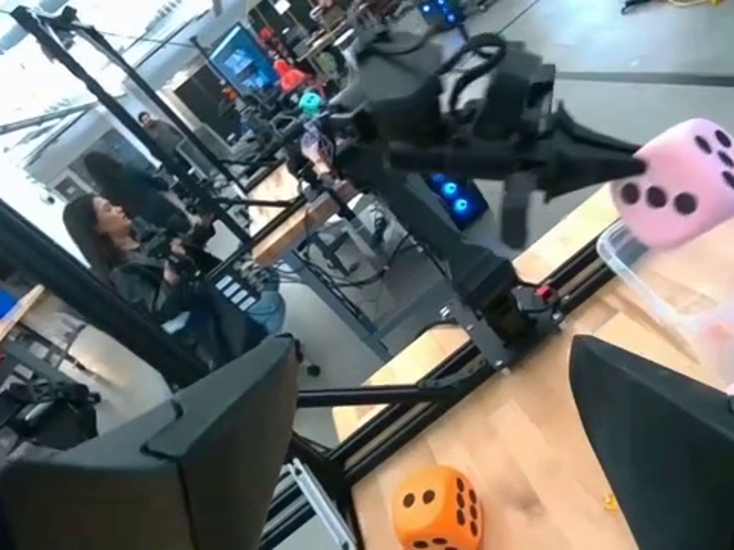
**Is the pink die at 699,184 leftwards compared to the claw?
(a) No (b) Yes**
a

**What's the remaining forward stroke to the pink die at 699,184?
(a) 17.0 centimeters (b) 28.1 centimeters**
b

